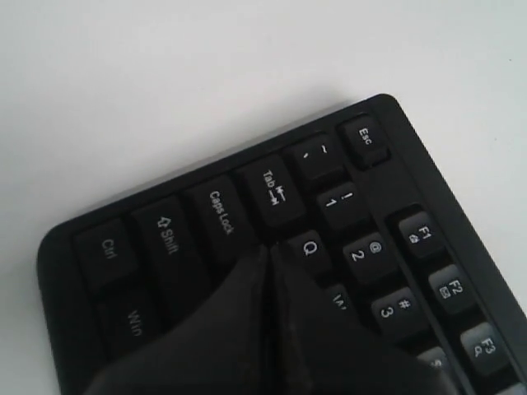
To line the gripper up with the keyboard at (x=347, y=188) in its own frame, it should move 0.027m to the right and 0.023m up.
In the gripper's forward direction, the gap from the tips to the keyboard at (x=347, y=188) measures 0.026m.
